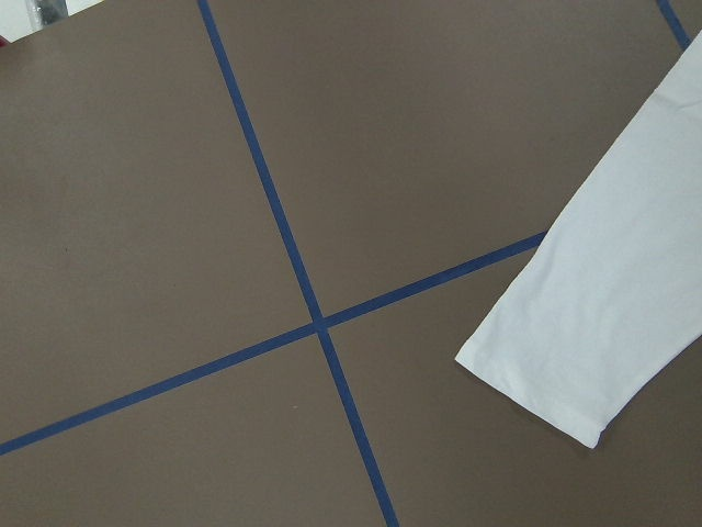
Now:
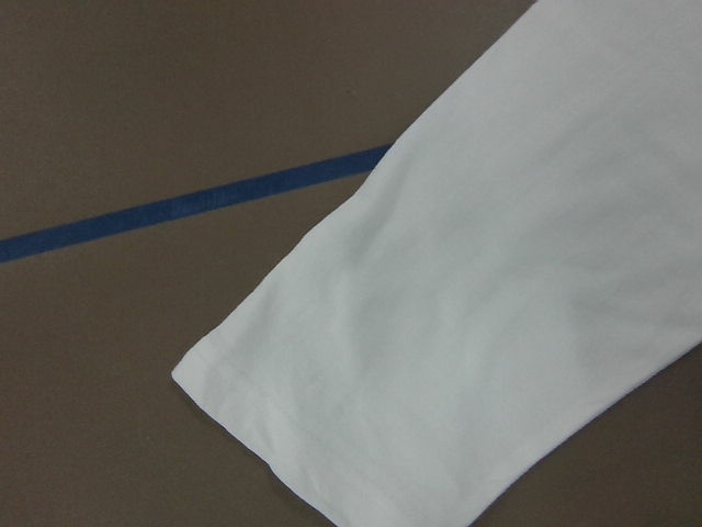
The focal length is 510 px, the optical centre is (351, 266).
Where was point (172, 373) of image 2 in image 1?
[455, 358]
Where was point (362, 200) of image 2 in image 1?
[536, 262]
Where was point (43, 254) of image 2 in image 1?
[381, 308]
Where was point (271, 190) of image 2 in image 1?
[488, 263]
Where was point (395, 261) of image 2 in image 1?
[558, 291]
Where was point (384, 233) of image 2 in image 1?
[550, 277]
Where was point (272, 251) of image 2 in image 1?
[494, 293]
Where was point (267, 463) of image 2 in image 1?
[509, 397]
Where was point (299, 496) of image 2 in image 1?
[528, 411]
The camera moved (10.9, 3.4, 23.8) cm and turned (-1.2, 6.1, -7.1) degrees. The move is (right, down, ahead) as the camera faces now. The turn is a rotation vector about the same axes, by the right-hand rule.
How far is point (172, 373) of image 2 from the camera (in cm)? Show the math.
Match in image 1: (455, 358)
Lens distortion: small
Without the rotation = (455, 358) rotated by (1.2, -6.1, 7.1) degrees = (388, 354)
Disparity in x = 388 - 172 = 216 px
Pixels from centre = 388 - 351 = 37 px
Depth = (focal length × move right - pixels from centre × move ahead) / disparity = (510 × 10.9 - 37 × 23.8) / 216 = (5559 - 880.6) / 216 = 4678.4 / 216 = 21.7 cm
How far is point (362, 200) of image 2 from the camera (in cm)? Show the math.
Match in image 1: (536, 262)
Lens distortion: small
Without the rotation = (536, 262) rotated by (1.2, -6.1, 7.1) degrees = (477, 271)
Disparity in x = 477 - 362 = 115 px
Pixels from centre = 477 - 351 = 126 px
Depth = (focal length × move right - pixels from centre × move ahead) / disparity = (510 × 10.9 - 126 × 23.8) / 115 = (5559 - 2998.8) / 115 = 2560.2 / 115 = 22.3 cm
